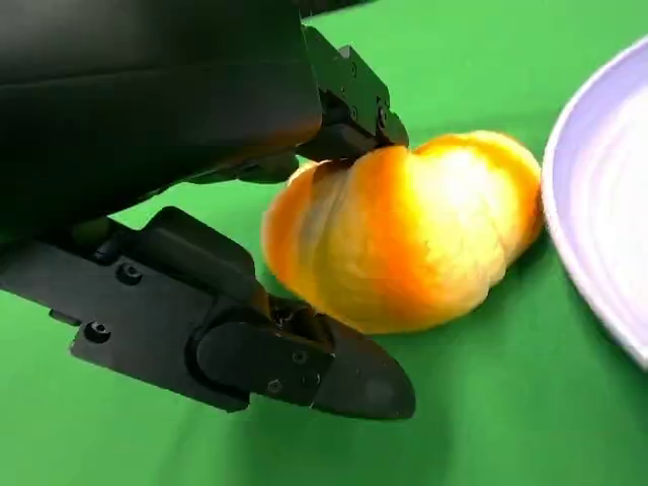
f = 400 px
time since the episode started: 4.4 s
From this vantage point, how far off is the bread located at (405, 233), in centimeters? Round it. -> 11
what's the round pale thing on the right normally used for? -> it looks like a plate or shallow bowl, which is normally used for holding or serving food.
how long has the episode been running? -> it's been running for 4.4 seconds.
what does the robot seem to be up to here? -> picking up or placing a bread roll
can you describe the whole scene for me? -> a black robot gripper reaches in from the left around a golden-brown piece of bread that looks like a croissant. everything is over a bright green surface, and part of a pale round dish shows at the right edge.
